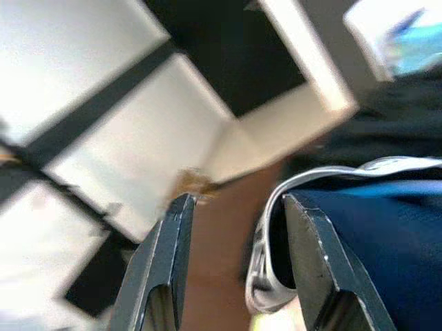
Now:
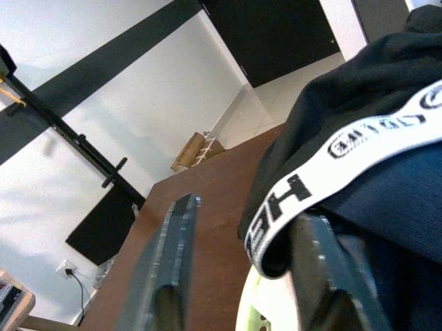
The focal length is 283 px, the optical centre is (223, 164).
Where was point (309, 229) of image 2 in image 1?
on the gripper
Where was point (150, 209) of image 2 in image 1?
hidden
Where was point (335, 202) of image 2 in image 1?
on the gripper
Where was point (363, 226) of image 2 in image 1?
on the gripper
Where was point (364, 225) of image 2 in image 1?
on the gripper
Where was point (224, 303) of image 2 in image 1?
out of view
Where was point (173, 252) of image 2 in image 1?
on the gripper
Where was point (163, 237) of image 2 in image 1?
on the gripper
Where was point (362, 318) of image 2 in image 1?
on the gripper
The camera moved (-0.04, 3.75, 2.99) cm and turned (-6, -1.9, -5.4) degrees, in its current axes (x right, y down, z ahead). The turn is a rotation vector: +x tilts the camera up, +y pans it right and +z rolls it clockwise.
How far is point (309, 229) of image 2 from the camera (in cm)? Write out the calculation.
In image 1: it moves with the camera, so can't triangulate
Estimated depth ≈ 8.0 cm
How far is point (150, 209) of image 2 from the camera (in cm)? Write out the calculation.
In image 1: hidden, so can't triangulate
Estimated depth ≈ 76.6 cm
